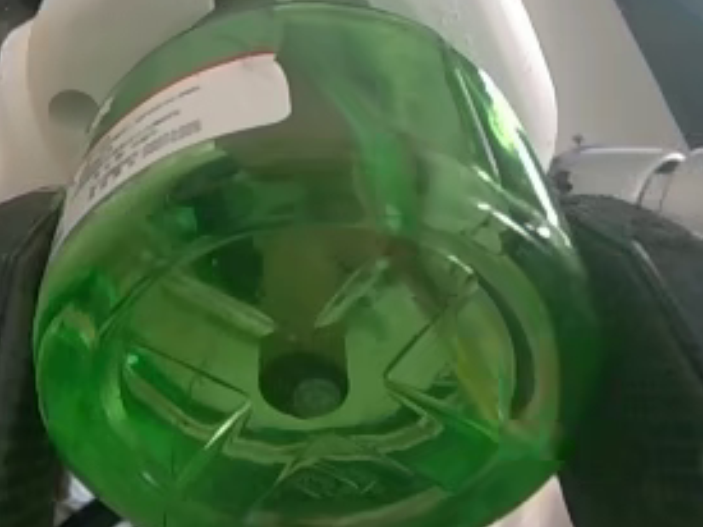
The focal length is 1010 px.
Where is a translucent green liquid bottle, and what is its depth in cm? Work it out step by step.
Position in the image: (318, 336)
Endpoints: (63, 220), (593, 365)
Apparent size = √((593 - 63)² + (365 - 220)²) = 549 px
Real size ≈ 4.2 cm
Distance = focal length · real size / apparent size = 1010 · 4.2 / 549 = 7.7 cm
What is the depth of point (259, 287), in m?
0.075
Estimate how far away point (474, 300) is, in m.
0.074
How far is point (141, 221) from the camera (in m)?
0.073
